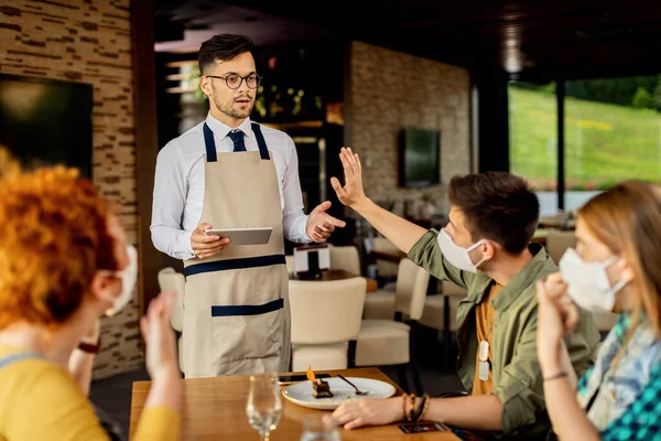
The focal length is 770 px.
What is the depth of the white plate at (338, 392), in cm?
209.6
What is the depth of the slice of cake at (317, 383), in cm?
207.0
